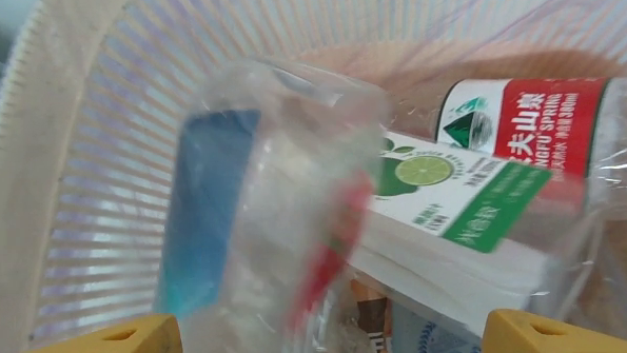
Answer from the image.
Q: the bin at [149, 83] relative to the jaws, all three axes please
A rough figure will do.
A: 2 inches left, 2 inches up and 3 inches forward in the gripper frame.
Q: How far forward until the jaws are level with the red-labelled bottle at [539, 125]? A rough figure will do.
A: 4 inches along the approach axis.
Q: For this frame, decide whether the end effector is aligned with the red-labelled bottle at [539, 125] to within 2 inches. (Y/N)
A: N
